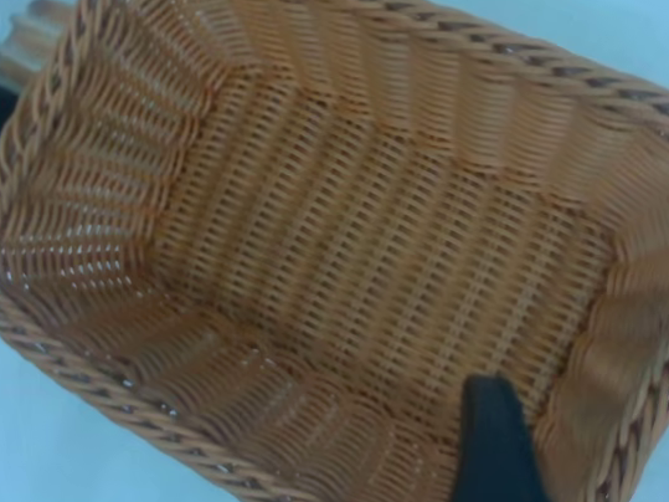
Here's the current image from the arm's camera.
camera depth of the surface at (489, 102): 31.3 cm
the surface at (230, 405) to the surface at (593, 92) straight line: 19.4 cm
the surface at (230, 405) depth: 32.7 cm
